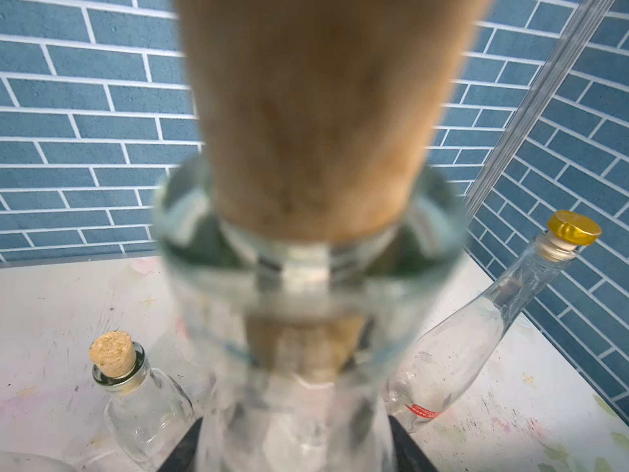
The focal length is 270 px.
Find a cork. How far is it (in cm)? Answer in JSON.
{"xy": [111, 352], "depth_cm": 17.0}
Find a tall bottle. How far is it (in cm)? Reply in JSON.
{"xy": [439, 370], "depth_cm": 30.6}
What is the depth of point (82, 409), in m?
0.382
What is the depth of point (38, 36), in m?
0.354
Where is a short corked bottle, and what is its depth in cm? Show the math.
Location: (149, 416)
Endpoints: (107, 424), (161, 371)
Size in pixels = √((161 − 107)² + (424 − 371)²) = 76 px
Actual size ≈ 6.0 cm
Depth = focal length × actual size ÷ size in pixels = 270 × 6.0 ÷ 76 = 21.3 cm
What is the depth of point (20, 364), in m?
0.410
